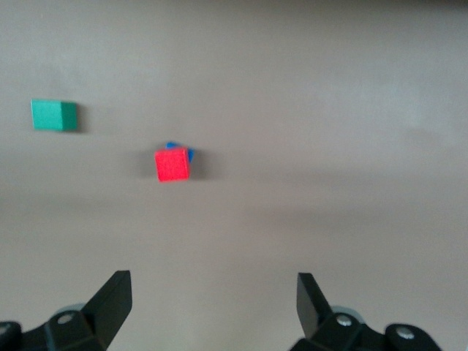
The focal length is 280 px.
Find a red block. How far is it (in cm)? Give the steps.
Pixel: (172, 167)
Edges: (156, 166), (189, 163)
Apparent size = sqrt((189 - 156)^2 + (166 - 163)^2) = 33 px
True size ≈ 5.4 cm
Depth = focal length * true size / apparent size = 280 * 5.4 / 33 = 45.8 cm
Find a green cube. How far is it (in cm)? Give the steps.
Pixel: (53, 115)
Edges: (54, 100), (54, 129)
Apparent size = 129 - 100 = 29 px
True size ≈ 4.9 cm
Depth = focal length * true size / apparent size = 280 * 4.9 / 29 = 47.3 cm
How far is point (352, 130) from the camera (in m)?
0.56
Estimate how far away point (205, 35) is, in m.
0.51
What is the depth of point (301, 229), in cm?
60.3
